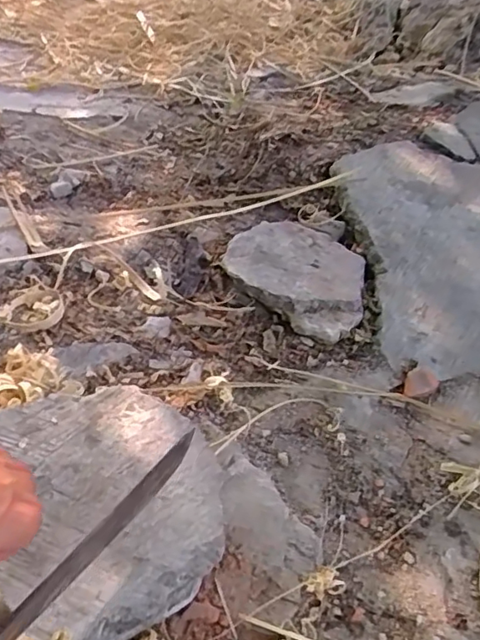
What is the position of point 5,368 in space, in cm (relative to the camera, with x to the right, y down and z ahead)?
(-26.1, 5.4, 64.0)

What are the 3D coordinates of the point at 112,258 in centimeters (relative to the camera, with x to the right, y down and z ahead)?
(-18.1, -8.7, 81.4)

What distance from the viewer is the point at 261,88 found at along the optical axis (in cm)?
129.8

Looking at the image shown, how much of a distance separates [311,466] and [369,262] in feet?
1.159

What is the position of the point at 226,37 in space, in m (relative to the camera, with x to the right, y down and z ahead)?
(-0.035, -0.748, 1.522)

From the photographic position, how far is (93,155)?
1.082 metres

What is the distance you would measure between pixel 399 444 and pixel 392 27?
1150mm

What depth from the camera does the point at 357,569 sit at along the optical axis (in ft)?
1.827

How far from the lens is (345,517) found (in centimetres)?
59.2

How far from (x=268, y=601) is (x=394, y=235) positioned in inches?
22.23

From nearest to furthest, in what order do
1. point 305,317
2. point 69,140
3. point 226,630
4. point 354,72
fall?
point 226,630 < point 305,317 < point 69,140 < point 354,72

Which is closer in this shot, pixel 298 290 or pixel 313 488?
pixel 313 488

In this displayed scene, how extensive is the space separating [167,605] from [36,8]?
5.900 ft

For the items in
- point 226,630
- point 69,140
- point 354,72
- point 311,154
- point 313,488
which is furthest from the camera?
point 354,72

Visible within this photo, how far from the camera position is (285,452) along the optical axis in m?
0.639

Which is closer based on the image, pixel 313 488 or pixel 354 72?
pixel 313 488

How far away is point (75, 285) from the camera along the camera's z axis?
0.782 meters

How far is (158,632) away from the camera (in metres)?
0.488

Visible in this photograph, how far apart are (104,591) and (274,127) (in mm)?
853

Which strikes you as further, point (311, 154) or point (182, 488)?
point (311, 154)

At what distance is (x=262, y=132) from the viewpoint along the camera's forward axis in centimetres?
107.3

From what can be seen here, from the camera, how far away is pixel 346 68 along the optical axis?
1.355m

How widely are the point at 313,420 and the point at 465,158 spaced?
0.640 meters
